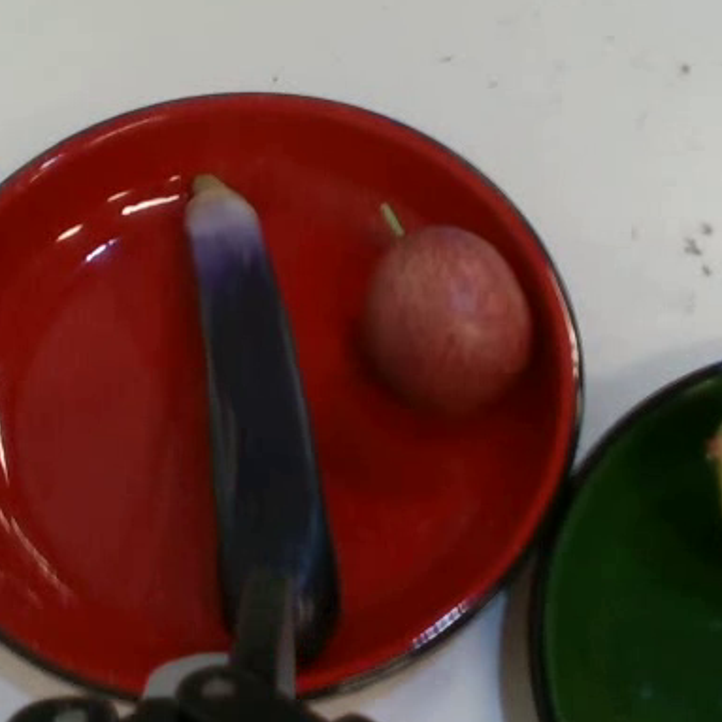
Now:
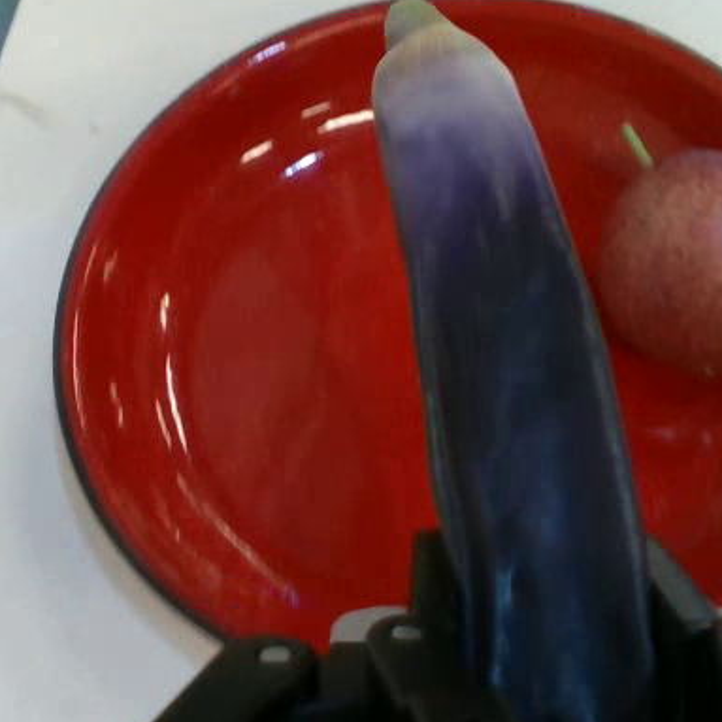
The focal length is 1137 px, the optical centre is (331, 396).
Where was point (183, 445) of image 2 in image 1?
[8, 491]
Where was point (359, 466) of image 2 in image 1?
[164, 502]
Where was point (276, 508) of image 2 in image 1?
[90, 541]
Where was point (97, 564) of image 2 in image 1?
out of view
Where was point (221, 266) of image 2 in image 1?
[44, 330]
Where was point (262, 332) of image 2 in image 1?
[81, 387]
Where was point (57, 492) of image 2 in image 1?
out of view
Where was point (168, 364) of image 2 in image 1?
out of view
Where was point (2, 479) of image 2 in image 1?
out of view
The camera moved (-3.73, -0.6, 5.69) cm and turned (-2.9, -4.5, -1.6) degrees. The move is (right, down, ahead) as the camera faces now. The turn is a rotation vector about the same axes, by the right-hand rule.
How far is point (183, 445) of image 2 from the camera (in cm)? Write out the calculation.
Same point in image 1: (8, 491)
Lens distortion: small
Corrected for the turn = (8, 491) rotated by (2.9, 4.5, 1.6) degrees = (102, 424)
Shift in x = 102 - 183 = -81 px
Pixels from centre = 102 - 331 = -229 px
Depth = (focal length * move right - pixels from centre * move ahead) / shift = (1137 * (-3.73) - (-229) * 5.69) / (-81) = (-4241.01 - (-1303.01)) / (-81) = -2938 / (-81) = 36.3 cm
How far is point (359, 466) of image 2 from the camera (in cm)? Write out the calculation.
Same point in image 1: (164, 502)
Lens distortion: small
Corrected for the turn = (164, 502) rotated by (2.9, 4.5, 1.6) degrees = (253, 440)
Shift in x = 253 - 359 = -106 px
Pixels from centre = 253 - 331 = -78 px
Depth = (focal length * move right - pixels from centre * move ahead) / shift = (1137 * (-3.73) - (-78) * 5.69) / (-106) = (-4241.01 - (-443.82)) / (-106) = -3797.19 / (-106) = 35.8 cm
